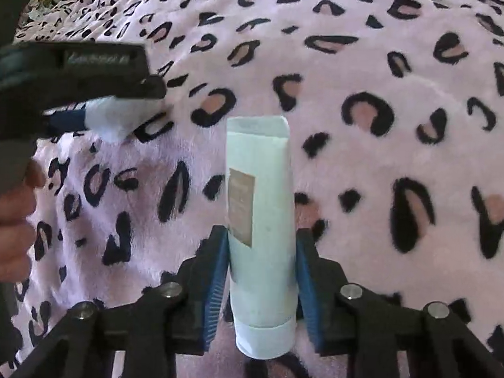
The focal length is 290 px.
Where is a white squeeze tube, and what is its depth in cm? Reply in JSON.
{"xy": [258, 164], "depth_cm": 10.2}
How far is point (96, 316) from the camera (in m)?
0.066
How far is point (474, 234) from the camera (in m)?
0.112
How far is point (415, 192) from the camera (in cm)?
13.2
